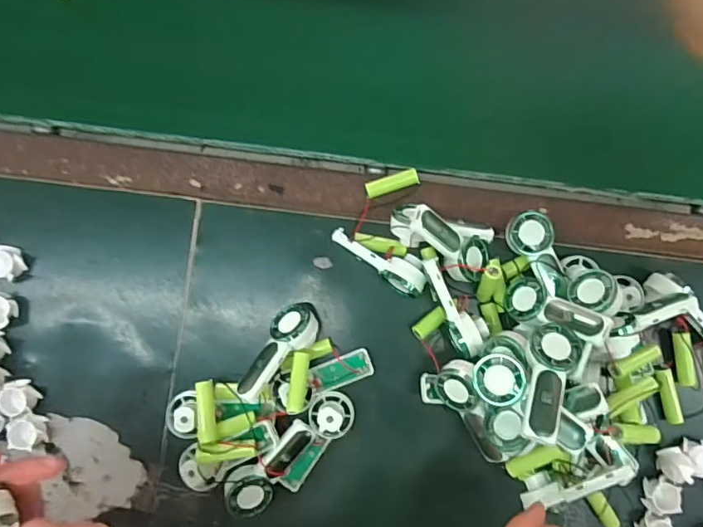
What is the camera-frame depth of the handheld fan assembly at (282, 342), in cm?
43.3
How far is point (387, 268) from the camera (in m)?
0.434
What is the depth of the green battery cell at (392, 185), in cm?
46.6
